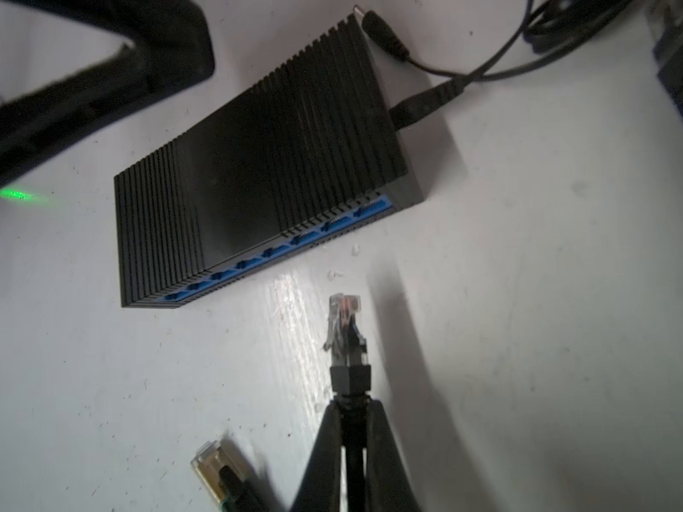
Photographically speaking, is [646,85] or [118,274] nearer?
[646,85]

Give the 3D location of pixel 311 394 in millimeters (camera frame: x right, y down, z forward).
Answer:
(-12, 55, 123)

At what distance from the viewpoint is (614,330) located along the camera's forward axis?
0.280ft

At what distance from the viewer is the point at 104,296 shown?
0.188 meters

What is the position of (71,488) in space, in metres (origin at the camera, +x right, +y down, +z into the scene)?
(-0.157, 0.127, 0.176)

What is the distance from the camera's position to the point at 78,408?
0.183 m

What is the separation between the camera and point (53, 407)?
194 millimetres

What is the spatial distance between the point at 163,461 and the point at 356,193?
0.527ft

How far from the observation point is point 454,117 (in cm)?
11.3

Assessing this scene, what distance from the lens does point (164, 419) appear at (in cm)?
15.4

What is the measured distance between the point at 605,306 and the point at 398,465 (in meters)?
0.079

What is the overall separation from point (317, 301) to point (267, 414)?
52 mm

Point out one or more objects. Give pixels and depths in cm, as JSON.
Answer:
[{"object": "white table", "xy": [522, 310], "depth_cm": 9.6}, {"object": "network switch", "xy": [256, 169], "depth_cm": 11.7}, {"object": "Ethernet plug", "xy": [343, 321], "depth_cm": 9.8}]

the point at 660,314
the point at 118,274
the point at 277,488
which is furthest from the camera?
the point at 118,274

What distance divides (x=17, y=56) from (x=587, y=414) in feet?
1.634

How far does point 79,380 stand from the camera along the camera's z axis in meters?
0.187

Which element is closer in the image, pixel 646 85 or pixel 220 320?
pixel 646 85

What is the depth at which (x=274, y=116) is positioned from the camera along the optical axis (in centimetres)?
11.7
